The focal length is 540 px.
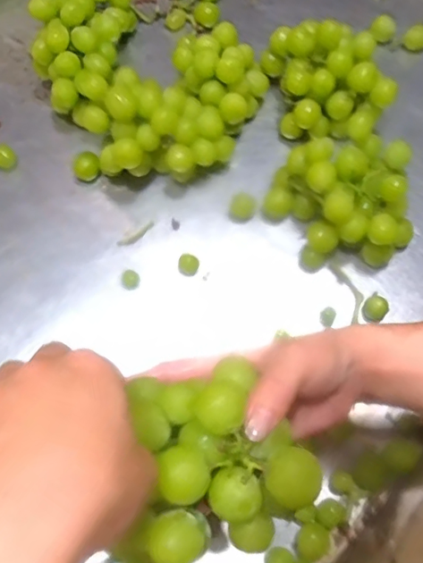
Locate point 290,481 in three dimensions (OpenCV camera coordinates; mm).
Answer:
(38, 95, 260)

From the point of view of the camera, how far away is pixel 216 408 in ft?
0.850

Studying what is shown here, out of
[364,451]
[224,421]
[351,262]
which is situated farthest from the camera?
[351,262]

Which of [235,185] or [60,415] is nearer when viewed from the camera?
[60,415]

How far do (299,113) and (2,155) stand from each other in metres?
0.315

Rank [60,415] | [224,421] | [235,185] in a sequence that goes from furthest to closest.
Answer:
[235,185] > [224,421] > [60,415]

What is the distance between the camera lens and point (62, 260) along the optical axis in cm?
53.1

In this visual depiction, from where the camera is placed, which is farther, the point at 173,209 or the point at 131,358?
the point at 173,209

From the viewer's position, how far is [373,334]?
330 millimetres

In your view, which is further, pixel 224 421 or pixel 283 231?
pixel 283 231

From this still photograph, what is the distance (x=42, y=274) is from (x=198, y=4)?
355 mm

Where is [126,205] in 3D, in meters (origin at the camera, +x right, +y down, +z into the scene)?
(-0.090, -0.081, 0.572)

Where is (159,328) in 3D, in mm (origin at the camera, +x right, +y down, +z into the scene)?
(-48, 44, 504)

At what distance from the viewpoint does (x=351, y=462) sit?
45.7 cm

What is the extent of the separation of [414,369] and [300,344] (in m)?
0.080

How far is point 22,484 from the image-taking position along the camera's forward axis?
0.551ft

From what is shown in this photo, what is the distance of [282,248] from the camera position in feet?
1.778

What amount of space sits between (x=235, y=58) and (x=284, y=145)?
0.350ft

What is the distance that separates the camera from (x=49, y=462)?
0.577 feet

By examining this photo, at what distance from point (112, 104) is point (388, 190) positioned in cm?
26.4

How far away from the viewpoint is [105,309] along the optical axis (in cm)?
50.9

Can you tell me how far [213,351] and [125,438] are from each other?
11.60 inches

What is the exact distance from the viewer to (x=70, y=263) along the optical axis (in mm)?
530
